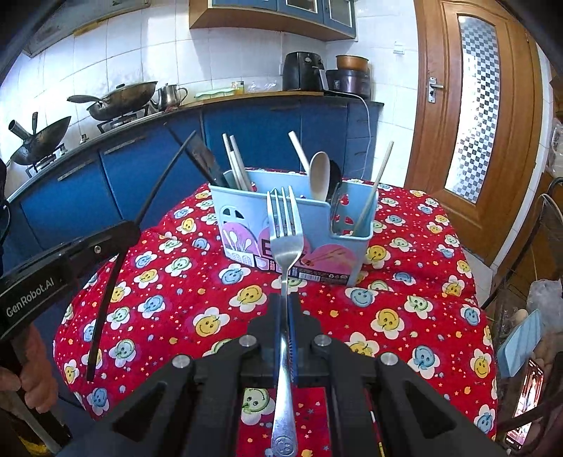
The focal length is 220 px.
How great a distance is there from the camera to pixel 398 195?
0.435 metres

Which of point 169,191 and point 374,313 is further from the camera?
point 169,191

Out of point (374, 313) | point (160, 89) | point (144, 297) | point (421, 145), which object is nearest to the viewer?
point (374, 313)

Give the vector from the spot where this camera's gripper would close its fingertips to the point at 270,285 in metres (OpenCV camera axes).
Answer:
(-0.016, 0.014, 0.129)

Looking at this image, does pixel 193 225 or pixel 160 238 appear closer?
pixel 160 238

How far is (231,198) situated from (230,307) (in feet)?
0.404

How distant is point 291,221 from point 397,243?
23.1 centimetres

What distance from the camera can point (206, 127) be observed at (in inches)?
26.05

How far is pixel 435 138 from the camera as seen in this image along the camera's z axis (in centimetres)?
99.1

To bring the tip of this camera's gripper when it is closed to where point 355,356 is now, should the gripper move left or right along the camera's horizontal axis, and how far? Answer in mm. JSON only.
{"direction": "right", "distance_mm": 27}

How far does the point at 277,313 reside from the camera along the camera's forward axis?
0.099 m

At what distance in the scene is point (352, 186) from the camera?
0.239m

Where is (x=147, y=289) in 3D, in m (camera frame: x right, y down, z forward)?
(-0.186, 0.063, 0.252)

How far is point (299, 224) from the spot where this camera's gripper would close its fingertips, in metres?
0.053

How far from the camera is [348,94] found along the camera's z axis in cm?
106.3

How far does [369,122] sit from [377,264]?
1.350 meters

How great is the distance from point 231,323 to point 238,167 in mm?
193

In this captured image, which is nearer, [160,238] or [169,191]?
[160,238]

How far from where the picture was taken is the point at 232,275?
0.272m

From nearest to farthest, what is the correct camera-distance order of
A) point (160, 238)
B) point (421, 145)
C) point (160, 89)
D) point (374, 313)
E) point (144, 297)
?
point (374, 313), point (144, 297), point (160, 238), point (160, 89), point (421, 145)

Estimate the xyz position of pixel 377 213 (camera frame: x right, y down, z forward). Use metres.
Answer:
(0.176, -0.057, 0.372)

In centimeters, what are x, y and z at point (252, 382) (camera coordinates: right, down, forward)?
(-1.0, 4.9, 6.5)

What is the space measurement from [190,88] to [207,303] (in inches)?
48.19

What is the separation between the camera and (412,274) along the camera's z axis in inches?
10.65

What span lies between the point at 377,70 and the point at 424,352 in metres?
1.683

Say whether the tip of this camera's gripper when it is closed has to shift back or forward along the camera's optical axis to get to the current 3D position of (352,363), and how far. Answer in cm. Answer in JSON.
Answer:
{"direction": "back", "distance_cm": 6.3}

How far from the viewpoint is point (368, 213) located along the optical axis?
0.782 ft
